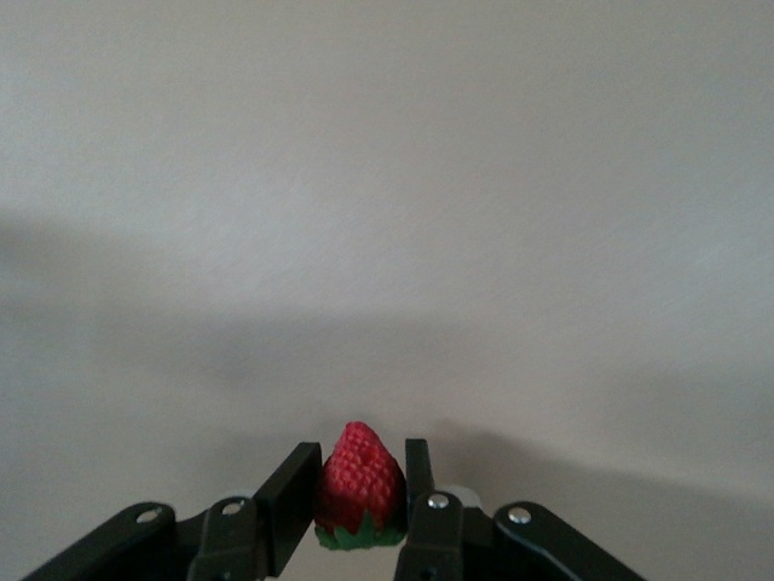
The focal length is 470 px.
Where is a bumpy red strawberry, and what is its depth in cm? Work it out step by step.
Position in the image: (358, 483)
Opposite edges: (360, 421), (360, 548)
Apparent size = 548 - 421 = 127 px
Actual size ~ 3.5 cm
Distance = focal length * actual size / apparent size = 470 * 3.5 / 127 = 13.0 cm
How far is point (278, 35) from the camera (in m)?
0.228
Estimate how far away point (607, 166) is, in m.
0.181
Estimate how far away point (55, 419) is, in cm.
26.2
